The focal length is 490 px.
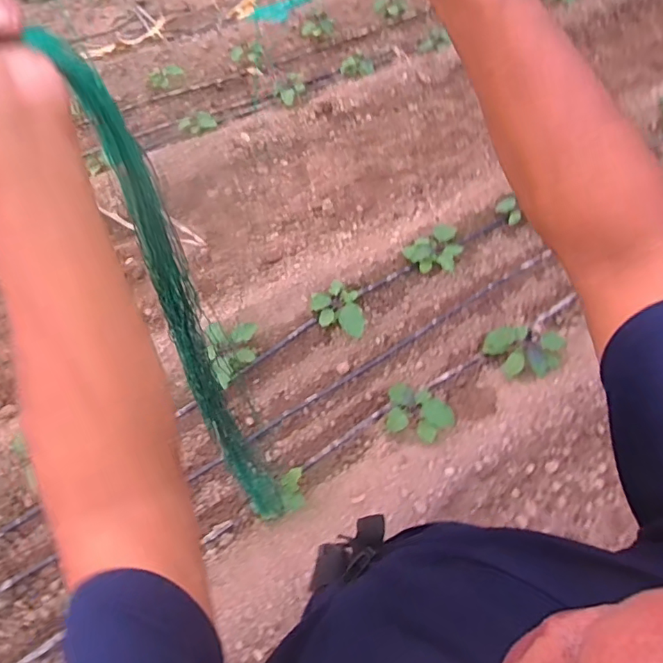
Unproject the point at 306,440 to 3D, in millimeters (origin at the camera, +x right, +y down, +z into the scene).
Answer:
(-90, 387, 1732)

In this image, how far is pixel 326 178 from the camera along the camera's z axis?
8.073ft

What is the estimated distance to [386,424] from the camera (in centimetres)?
167.5

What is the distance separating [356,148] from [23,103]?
2.47m

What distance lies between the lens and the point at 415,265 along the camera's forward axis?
212.2 cm

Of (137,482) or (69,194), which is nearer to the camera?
(69,194)

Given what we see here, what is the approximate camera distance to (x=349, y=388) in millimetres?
1865

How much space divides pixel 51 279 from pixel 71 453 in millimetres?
109

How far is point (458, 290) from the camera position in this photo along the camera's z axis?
6.931ft

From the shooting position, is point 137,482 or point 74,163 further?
point 137,482

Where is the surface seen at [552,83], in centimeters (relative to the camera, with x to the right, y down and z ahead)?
(13.6, -15.3, 29.9)

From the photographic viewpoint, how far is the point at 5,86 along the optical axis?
25.5cm

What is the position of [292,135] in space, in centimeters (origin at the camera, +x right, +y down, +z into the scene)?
(-20.8, -105.7, 261.7)

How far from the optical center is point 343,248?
2123mm

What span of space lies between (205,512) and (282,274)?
3.156 ft

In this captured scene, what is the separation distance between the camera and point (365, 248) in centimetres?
210.4

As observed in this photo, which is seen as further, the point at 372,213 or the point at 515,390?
the point at 372,213

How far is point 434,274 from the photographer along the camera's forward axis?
2.13 meters

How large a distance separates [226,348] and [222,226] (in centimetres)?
75.7

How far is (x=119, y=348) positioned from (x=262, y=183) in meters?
2.27

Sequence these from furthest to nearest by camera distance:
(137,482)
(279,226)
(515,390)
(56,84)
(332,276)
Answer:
(279,226), (332,276), (515,390), (137,482), (56,84)

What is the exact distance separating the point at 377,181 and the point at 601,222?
2.21 metres

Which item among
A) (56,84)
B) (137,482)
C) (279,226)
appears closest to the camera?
(56,84)
